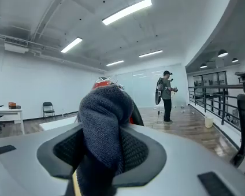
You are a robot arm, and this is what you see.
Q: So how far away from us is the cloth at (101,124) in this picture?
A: approx. 0.3 ft
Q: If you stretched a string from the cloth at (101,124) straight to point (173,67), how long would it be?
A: approx. 19.1 ft
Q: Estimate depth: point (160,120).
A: approx. 10.4 ft
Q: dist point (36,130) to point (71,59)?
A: approx. 12.0 ft
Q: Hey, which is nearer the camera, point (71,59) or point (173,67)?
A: point (71,59)
